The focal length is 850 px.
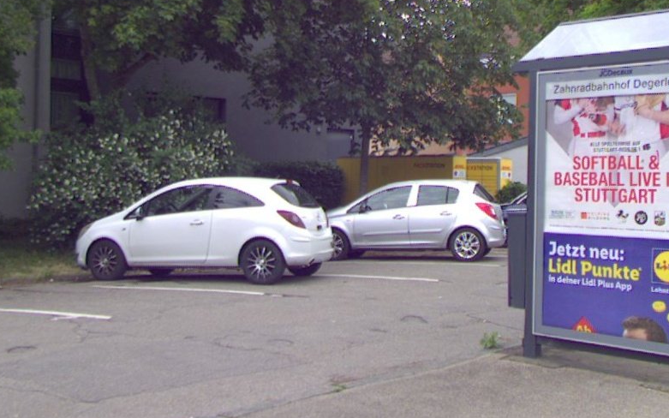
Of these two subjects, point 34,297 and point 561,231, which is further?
point 34,297

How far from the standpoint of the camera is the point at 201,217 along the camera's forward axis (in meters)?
11.9

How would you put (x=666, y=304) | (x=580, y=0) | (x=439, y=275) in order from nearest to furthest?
(x=666, y=304) → (x=439, y=275) → (x=580, y=0)

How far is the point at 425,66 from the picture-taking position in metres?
18.2

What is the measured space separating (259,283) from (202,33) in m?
10.2

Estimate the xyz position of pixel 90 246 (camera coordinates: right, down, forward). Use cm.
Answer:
(-364, 54, 1258)

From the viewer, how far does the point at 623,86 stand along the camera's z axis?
6314mm

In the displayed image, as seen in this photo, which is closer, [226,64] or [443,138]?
[443,138]

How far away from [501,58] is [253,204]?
31.4 ft

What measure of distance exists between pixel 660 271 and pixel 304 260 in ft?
20.1

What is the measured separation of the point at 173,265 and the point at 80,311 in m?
3.39

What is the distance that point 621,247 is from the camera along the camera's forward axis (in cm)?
636

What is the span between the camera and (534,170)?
6.85 m

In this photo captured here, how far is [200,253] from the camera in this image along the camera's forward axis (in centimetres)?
1188

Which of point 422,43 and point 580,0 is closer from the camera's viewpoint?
point 422,43

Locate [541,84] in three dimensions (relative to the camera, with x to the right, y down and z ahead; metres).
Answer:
(1.63, -0.95, 6.73)

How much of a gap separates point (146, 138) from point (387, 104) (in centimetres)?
647

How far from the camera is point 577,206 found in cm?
660

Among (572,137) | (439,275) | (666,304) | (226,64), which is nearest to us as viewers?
(666,304)

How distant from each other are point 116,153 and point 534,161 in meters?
9.22

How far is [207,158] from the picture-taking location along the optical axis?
609 inches

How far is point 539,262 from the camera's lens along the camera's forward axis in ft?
22.3

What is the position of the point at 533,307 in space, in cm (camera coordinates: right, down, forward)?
(159, 76, 686)
